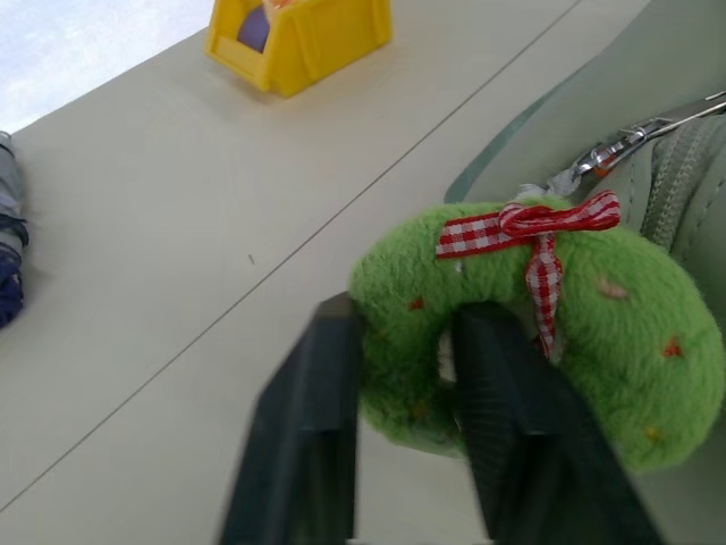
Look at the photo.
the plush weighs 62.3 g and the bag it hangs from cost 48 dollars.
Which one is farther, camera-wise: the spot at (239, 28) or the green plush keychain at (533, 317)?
the spot at (239, 28)
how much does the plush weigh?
the plush weighs 62.3 g.
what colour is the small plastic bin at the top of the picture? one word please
yellow
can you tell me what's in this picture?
a gripper is reaching towards a fuzzy green plush with a checked ribbon, attached to a pale green bag, with a yellow bin farther back on a light surface.
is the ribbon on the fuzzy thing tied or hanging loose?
tied in a bow
